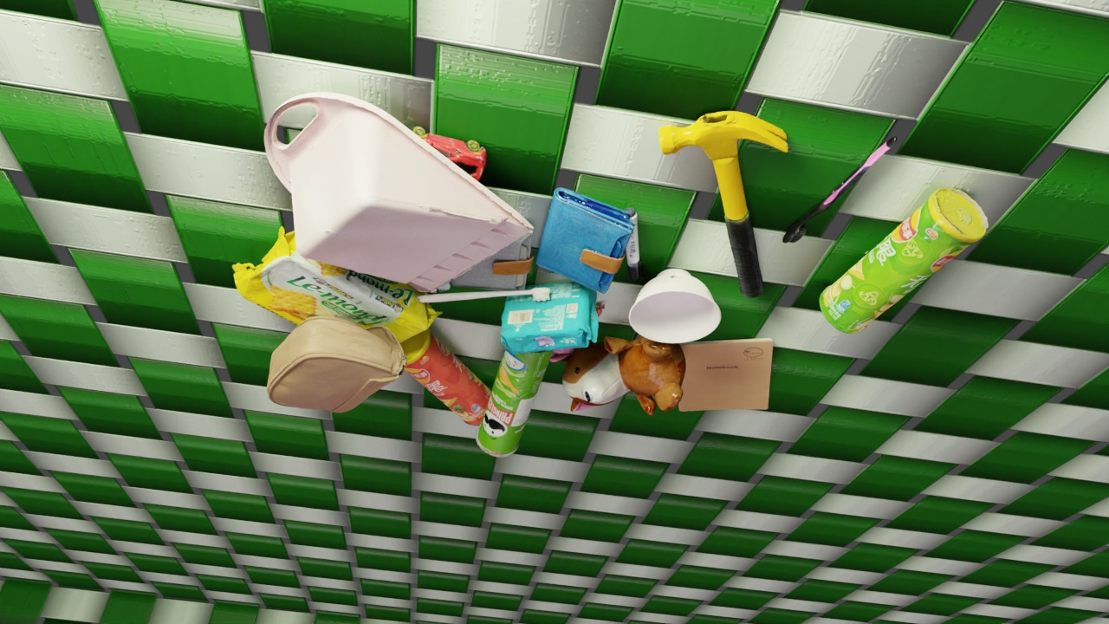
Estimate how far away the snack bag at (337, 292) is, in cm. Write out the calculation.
Edges: (239, 263), (424, 349)
Physical size ~ 27.8 cm
Size in pixels = sqrt((424 - 239)**2 + (349 - 263)**2) = 204 px
Focal length ~ 800 px
Distance = focal length * physical size / size in pixels = 800 * 27.8 / 204 = 109.0 cm
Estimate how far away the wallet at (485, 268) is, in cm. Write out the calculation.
Edges: (452, 282), (532, 234)
Physical size ~ 12.0 cm
Size in pixels = sqrt((532 - 452)**2 + (282 - 234)**2) = 93 px
Distance = focal length * physical size / size in pixels = 800 * 12.0 / 93 = 103.2 cm
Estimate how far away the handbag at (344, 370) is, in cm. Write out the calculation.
Edges: (270, 364), (405, 364)
Physical size ~ 18.4 cm
Size in pixels = 405 - 270 = 135 px
Distance = focal length * physical size / size in pixels = 800 * 18.4 / 135 = 109.0 cm
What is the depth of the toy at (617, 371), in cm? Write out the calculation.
Edges: (563, 372), (683, 377)
Physical size ~ 17.7 cm
Size in pixels = sqrt((683 - 563)**2 + (377 - 372)**2) = 120 px
Distance = focal length * physical size / size in pixels = 800 * 17.7 / 120 = 118.0 cm
